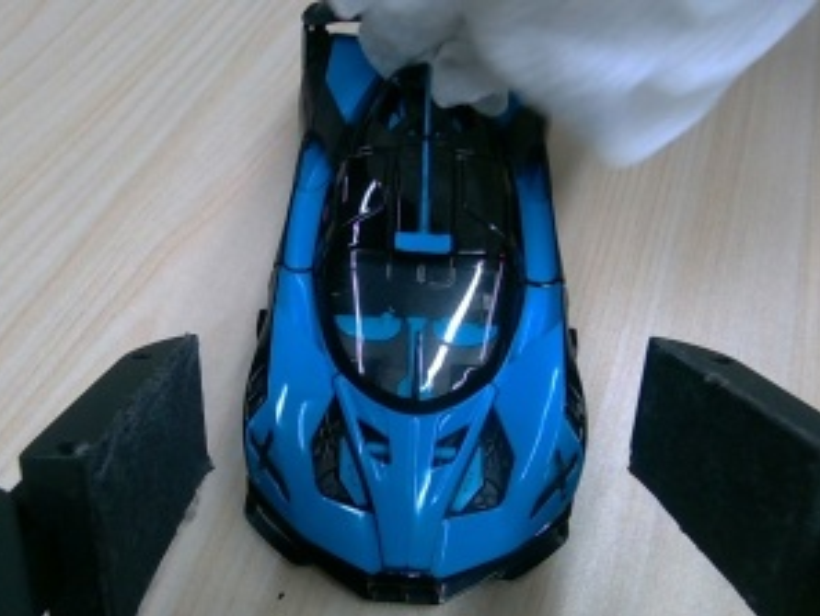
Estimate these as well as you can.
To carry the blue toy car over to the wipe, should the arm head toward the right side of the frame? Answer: Yes
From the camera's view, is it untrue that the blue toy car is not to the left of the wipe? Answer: Yes
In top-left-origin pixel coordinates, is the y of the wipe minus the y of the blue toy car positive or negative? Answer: Negative
